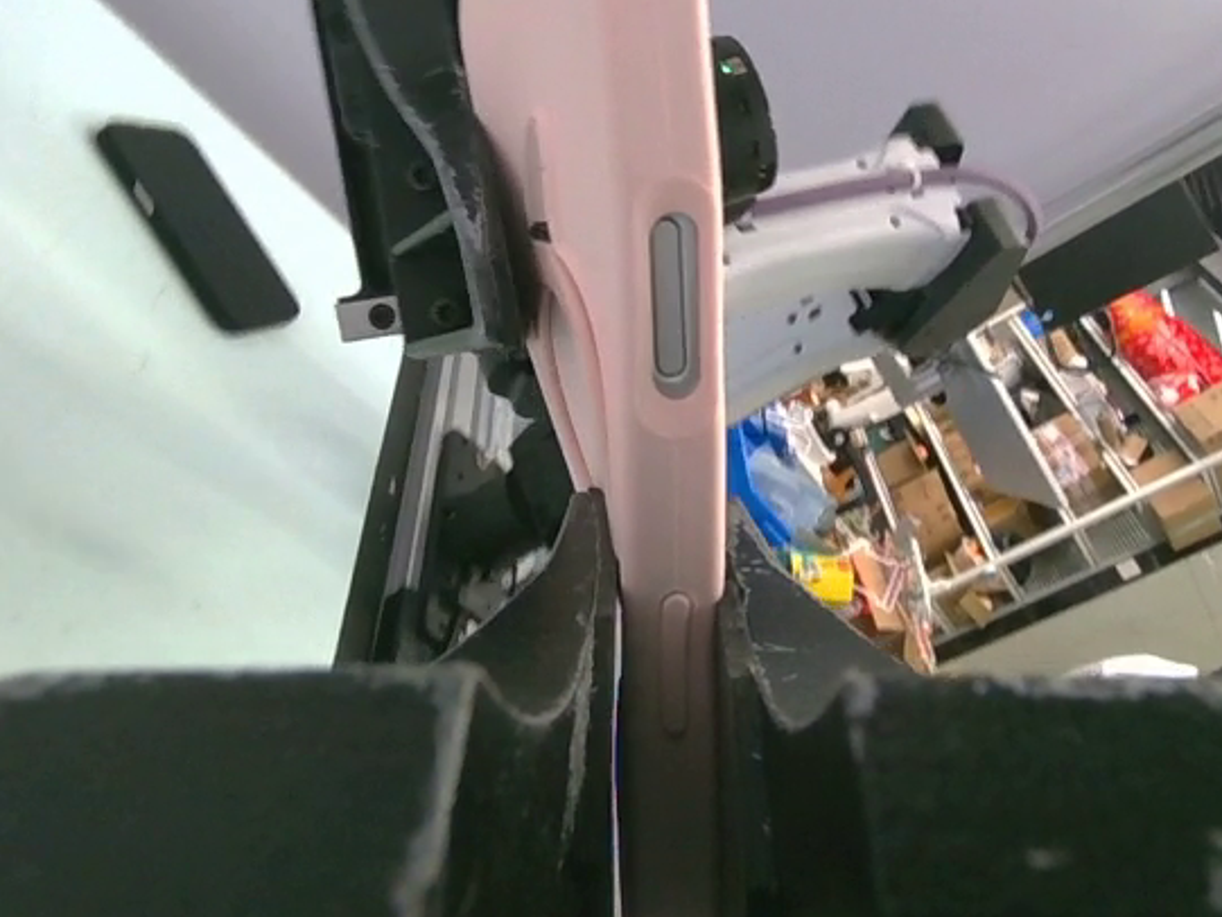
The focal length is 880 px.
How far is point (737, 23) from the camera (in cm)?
75.2
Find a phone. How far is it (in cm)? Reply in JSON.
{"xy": [159, 166], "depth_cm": 55.8}
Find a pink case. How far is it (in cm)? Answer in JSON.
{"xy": [583, 3], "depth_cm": 8.9}
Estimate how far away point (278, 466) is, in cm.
53.5
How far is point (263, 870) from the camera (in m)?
0.030
